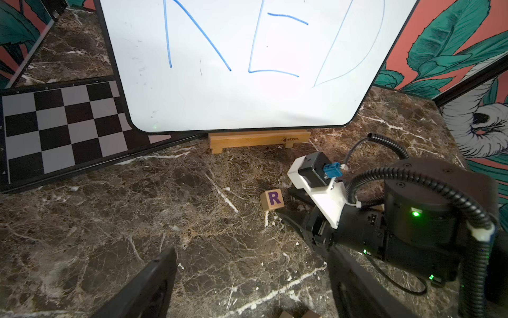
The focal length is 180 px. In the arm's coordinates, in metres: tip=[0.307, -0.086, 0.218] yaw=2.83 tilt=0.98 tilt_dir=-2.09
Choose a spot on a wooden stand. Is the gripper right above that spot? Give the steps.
Wooden stand: at (258, 138)
Where the gripper would land: (210, 254)
Gap right in the picture ≈ 0.059 m
Gap up in the picture ≈ 0.164 m
Picture right, in the arm's axes = (cos(yaw), sin(yaw)) = (cos(2.83), sin(2.83)) = (-0.952, 0.307)
Picture up, in the arm's axes = (-sin(yaw), cos(yaw)) = (-0.307, -0.952)
Move = gap right · picture right + gap up · picture up = 0.059 · (-0.952, 0.307) + 0.164 · (-0.307, -0.952) = (-0.107, -0.138) m
New position = tip + move = (0.307, -0.086) + (-0.107, -0.138) = (0.200, -0.224) m
Distance to move = √((-0.107)² + (-0.138)²) = 0.175 m
Lined up (within 0.02 m)? 0.175 ≥ 0.02, so no
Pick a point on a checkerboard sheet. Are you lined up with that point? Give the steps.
Checkerboard sheet: at (55, 124)
Where the gripper would land: (210, 254)
Gap right in the picture ≈ -0.237 m
Gap up in the picture ≈ 0.153 m
Picture right, in the arm's axes = (cos(yaw), sin(yaw)) = (cos(2.83), sin(2.83)) = (-0.952, 0.307)
Picture up, in the arm's axes = (-sin(yaw), cos(yaw)) = (-0.307, -0.952)
Move = gap right · picture right + gap up · picture up = -0.237 · (-0.952, 0.307) + 0.153 · (-0.307, -0.952) = (0.179, -0.218) m
New position = tip + move = (0.307, -0.086) + (0.179, -0.218) = (0.486, -0.304) m
Distance to move = √(0.179² + (-0.218)²) = 0.282 m
Lined up (within 0.02 m)? 0.282 ≥ 0.02, so no
